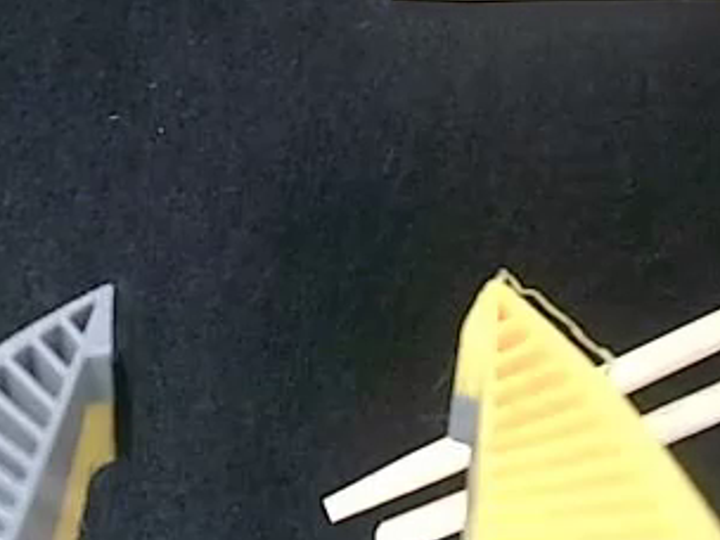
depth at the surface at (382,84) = 0.185 m
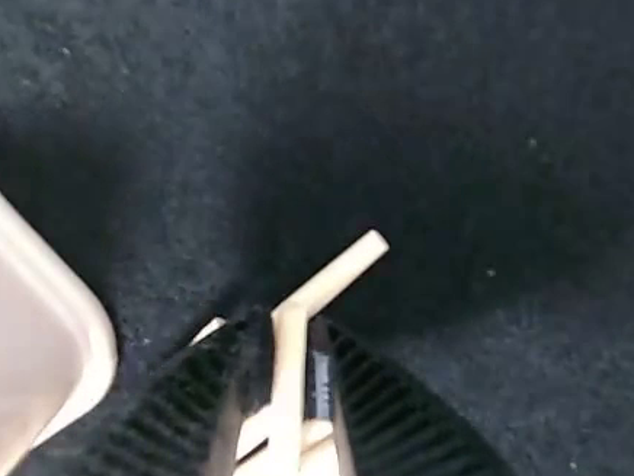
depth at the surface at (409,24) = 0.101 m
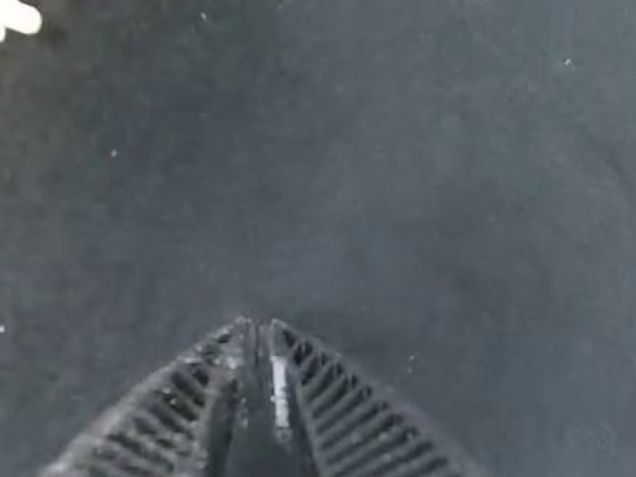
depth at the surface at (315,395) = 0.111 m
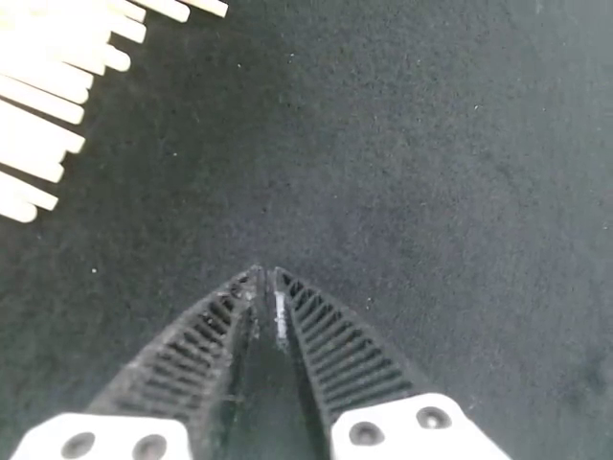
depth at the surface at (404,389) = 0.089 m
